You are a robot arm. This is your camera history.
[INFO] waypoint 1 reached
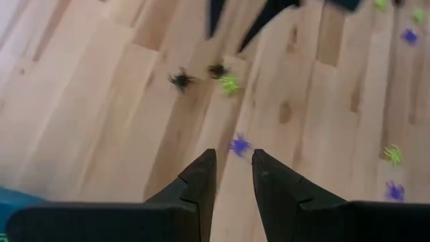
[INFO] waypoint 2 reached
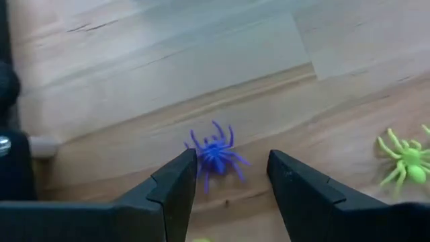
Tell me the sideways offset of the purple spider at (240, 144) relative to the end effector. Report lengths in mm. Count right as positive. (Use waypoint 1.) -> 21
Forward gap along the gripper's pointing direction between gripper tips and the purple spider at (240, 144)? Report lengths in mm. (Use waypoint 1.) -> 170
